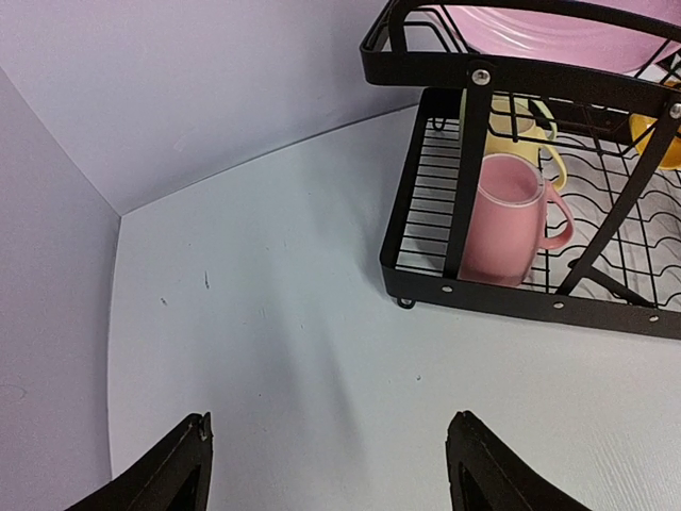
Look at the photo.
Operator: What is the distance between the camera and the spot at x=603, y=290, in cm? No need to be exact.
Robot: 29 cm.
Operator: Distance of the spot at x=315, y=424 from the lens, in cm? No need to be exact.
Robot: 29 cm.
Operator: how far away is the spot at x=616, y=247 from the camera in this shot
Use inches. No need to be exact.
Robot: 12 in.
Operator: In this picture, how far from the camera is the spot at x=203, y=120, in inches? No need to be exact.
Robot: 19 in.
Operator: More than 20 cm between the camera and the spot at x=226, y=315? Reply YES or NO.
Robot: YES.
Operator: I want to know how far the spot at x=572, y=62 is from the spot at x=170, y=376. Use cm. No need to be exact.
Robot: 44 cm.
